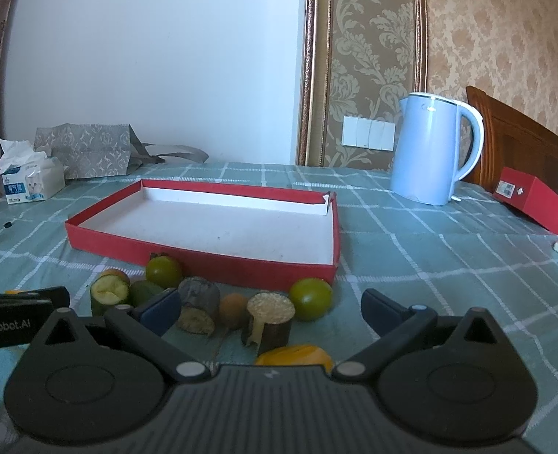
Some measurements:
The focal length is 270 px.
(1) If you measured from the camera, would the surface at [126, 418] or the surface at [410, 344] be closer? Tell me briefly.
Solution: The surface at [126, 418] is nearer.
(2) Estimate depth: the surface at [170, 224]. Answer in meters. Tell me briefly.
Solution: The surface at [170, 224] sits about 0.350 metres away.
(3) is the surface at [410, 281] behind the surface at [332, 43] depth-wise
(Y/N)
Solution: N
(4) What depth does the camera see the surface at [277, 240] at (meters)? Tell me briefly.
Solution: Its depth is about 0.333 metres.
